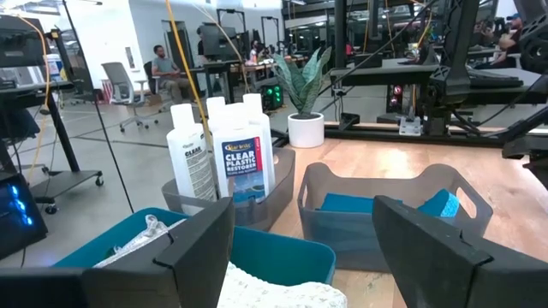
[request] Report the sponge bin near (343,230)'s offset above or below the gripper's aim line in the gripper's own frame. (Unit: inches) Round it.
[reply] Looks like 5 in down.
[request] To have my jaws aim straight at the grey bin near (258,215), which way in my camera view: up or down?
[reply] Go down to aim at the grey bin near (258,215).
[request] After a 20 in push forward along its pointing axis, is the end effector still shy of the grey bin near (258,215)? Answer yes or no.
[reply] no
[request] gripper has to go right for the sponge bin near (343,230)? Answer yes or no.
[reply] yes
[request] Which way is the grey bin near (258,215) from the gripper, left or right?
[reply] Left, I think.
